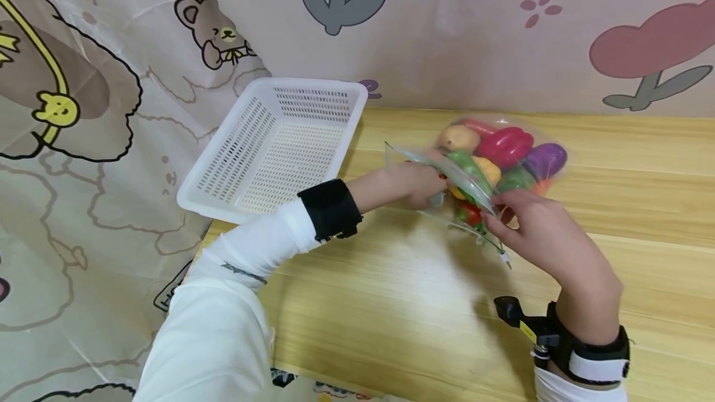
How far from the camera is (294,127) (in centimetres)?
59.5

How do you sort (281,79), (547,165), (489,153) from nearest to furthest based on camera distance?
(547,165) < (489,153) < (281,79)

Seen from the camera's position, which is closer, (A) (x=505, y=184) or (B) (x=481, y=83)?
(A) (x=505, y=184)

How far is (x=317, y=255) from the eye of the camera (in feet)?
1.51

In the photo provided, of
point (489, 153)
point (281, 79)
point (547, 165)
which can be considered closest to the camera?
point (547, 165)

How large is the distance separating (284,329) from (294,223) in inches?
10.42

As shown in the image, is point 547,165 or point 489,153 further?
point 489,153

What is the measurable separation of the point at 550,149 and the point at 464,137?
13.3 centimetres

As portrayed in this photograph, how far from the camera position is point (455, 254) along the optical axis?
42.7cm

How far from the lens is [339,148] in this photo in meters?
0.45

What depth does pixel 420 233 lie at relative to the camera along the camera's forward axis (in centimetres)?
45.0

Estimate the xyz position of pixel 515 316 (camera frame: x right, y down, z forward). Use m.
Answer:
(0.189, 0.149, 0.299)

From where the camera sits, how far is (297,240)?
270mm

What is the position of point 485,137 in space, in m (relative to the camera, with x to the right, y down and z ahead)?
(0.236, -0.128, 0.458)

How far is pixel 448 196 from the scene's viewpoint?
0.47 meters

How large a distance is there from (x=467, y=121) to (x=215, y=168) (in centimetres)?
50.3

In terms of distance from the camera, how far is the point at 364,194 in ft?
0.93

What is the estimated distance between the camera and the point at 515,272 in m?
0.40

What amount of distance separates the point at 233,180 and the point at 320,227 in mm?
341

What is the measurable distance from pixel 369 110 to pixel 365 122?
3.9cm

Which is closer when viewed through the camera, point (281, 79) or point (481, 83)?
point (481, 83)

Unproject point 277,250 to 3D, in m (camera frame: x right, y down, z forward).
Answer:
(-0.080, 0.056, 0.265)

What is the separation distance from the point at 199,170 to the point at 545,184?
58.6 cm
